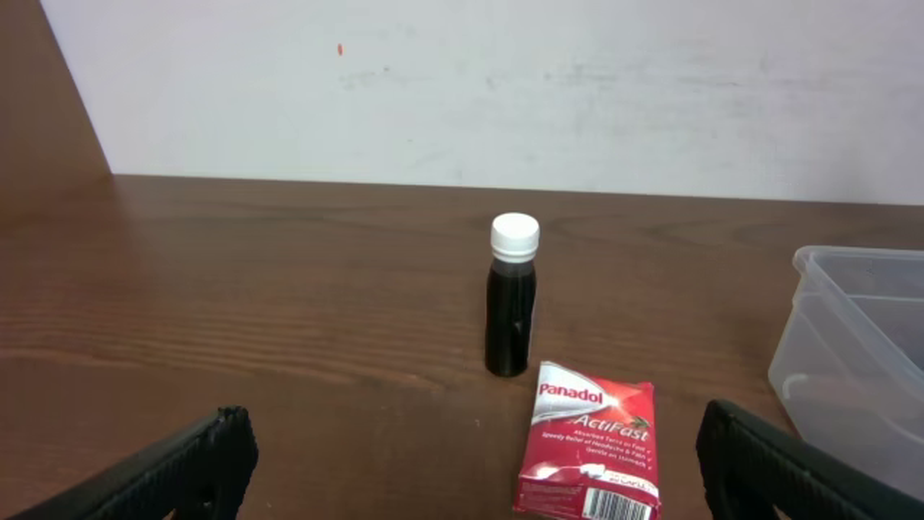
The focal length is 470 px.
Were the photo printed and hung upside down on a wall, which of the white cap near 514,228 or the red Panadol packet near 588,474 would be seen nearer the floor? the white cap
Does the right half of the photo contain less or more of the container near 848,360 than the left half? more
